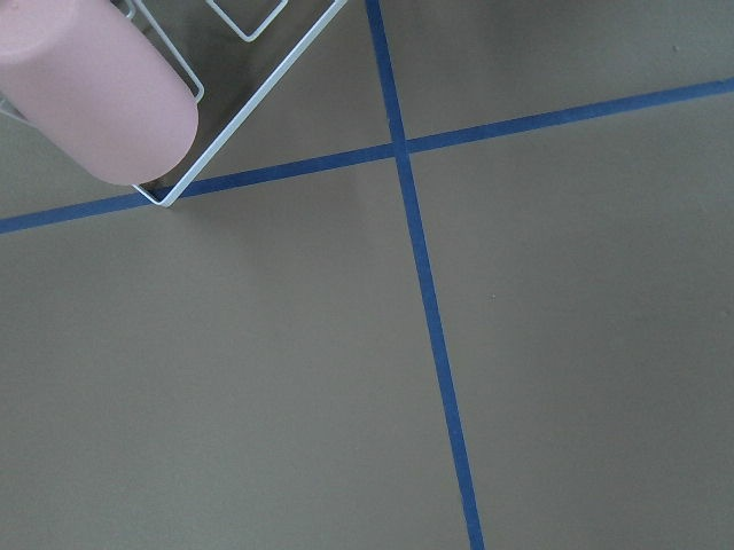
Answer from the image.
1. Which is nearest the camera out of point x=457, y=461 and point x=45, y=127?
Point x=45, y=127 sits closer.
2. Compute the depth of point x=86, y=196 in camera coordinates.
38 centimeters or so.
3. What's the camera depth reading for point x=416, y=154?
It's about 38 centimeters away.
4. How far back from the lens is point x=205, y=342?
38 centimeters or so.
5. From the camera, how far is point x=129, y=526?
38 centimeters from the camera.
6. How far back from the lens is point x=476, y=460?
Roughly 38 centimeters.
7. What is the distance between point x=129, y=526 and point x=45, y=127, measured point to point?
Roughly 28 centimeters in a straight line.
